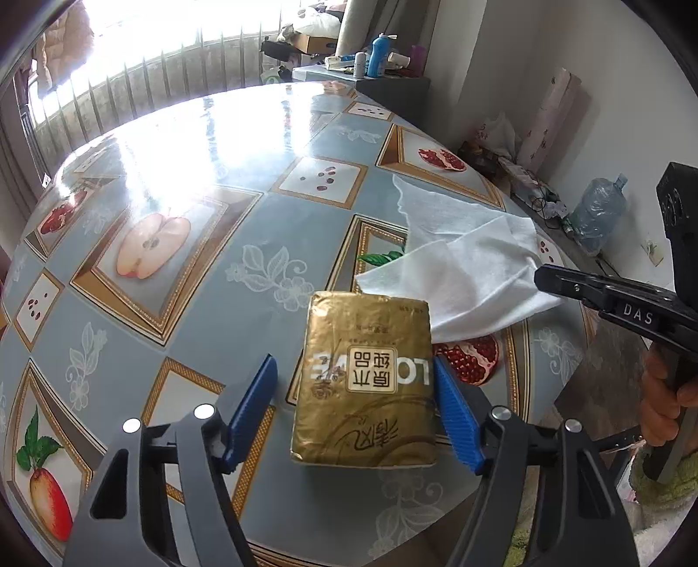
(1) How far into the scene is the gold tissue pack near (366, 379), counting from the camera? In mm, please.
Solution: 97 millimeters
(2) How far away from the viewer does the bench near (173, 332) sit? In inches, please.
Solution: 5.0 inches
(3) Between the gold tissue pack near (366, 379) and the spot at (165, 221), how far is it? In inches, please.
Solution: 7.5 inches
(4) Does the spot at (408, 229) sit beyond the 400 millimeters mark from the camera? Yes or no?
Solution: no
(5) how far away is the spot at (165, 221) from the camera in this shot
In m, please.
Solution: 0.171 meters
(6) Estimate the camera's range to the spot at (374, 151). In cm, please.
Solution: 24.9 centimeters
